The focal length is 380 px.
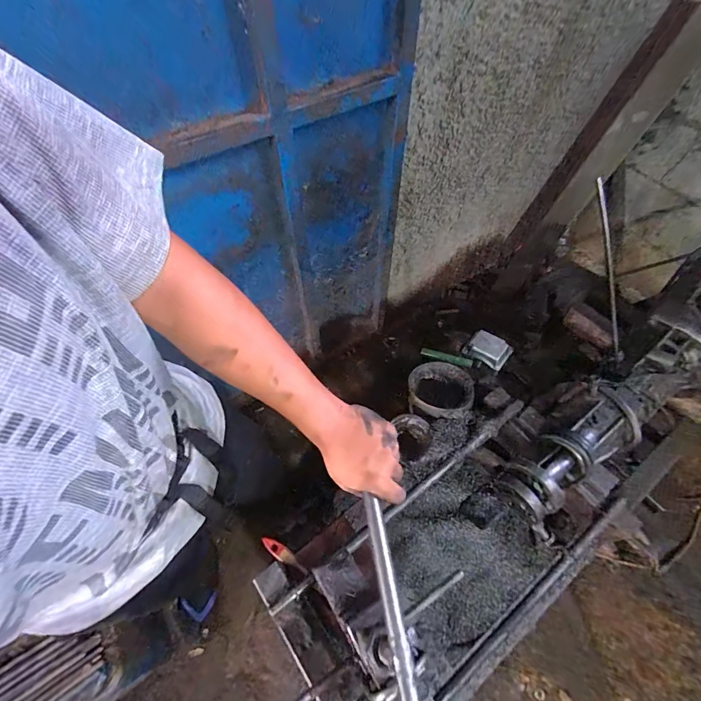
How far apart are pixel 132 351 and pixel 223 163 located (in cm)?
55.5

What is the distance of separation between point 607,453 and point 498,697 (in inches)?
32.21

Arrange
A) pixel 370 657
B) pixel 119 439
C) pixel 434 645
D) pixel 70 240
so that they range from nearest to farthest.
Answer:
pixel 70 240, pixel 119 439, pixel 370 657, pixel 434 645

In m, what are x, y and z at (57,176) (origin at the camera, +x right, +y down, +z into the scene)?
(-0.173, -0.102, 0.223)

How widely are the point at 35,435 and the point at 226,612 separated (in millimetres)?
1172

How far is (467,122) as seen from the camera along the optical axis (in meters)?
0.992

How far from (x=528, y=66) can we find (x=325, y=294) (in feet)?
2.605

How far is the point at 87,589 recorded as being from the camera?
0.372 m

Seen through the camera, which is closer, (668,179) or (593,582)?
(593,582)

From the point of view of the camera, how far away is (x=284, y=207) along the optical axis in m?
0.901

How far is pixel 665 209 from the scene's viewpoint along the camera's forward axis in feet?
4.342

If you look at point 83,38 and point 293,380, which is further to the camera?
point 83,38

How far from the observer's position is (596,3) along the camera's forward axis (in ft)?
2.844

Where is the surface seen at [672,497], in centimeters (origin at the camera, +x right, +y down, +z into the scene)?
(104.3, 47.5, 122.3)

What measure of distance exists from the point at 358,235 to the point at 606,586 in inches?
48.87

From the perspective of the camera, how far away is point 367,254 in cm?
116.8

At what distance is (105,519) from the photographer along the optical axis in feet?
1.044

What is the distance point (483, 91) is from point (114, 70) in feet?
2.634

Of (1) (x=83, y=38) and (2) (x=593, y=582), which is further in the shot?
(2) (x=593, y=582)

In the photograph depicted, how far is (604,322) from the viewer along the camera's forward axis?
2.709 ft

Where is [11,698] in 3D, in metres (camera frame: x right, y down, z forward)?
(-0.643, 0.661, 0.717)

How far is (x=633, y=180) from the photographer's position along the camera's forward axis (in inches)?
55.07

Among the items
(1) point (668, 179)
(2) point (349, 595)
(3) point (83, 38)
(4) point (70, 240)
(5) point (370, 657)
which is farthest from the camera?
(1) point (668, 179)
